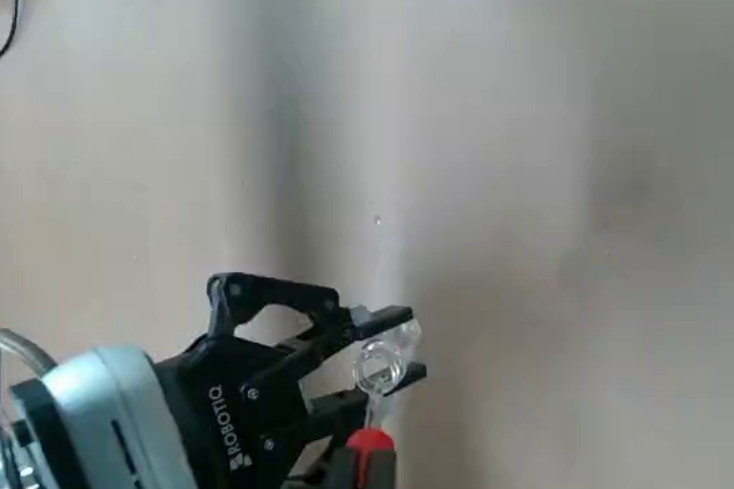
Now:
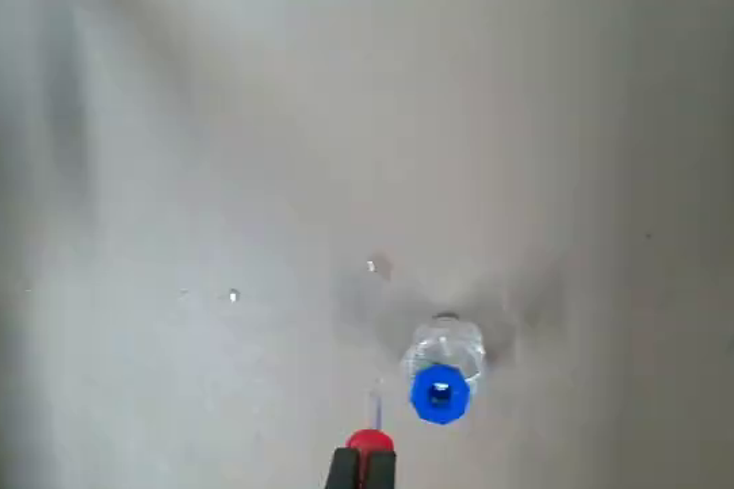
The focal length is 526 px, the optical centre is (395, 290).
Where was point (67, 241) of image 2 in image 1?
[419, 170]
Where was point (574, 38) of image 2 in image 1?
out of view
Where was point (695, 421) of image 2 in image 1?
out of view
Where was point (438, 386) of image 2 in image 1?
out of view
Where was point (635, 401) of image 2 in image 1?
out of view
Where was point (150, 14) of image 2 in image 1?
out of view
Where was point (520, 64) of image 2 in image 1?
out of view
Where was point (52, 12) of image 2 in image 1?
out of view
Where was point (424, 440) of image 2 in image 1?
out of view
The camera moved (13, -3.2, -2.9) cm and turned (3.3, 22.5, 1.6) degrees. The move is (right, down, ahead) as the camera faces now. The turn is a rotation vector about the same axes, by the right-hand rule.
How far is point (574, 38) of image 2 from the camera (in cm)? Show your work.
In image 1: out of view, so can't triangulate
Estimated depth ~ 36.4 cm
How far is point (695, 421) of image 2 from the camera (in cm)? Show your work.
In image 1: out of view, so can't triangulate
Estimated depth ~ 39.1 cm
